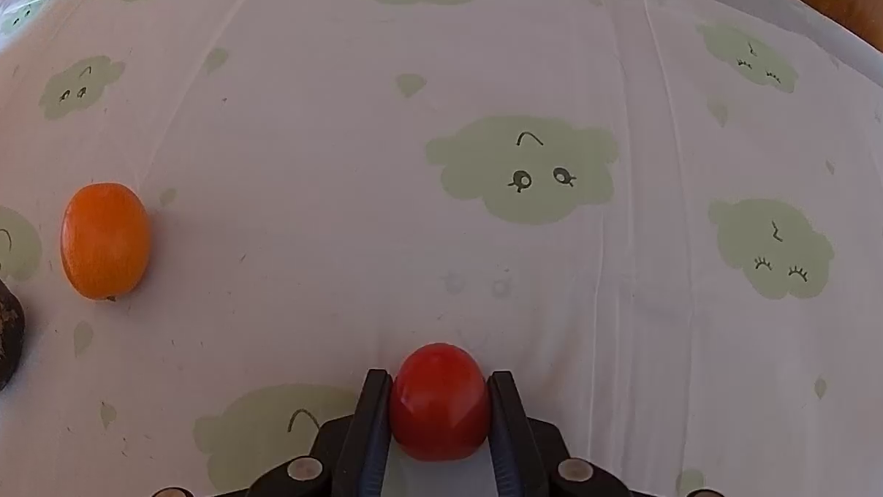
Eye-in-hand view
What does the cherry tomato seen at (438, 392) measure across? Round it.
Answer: 1 inch
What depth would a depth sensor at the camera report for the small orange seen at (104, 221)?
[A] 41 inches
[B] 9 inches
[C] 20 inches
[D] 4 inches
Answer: [D] 4 inches
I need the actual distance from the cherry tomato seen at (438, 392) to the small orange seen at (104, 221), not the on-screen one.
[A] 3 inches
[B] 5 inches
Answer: [B] 5 inches
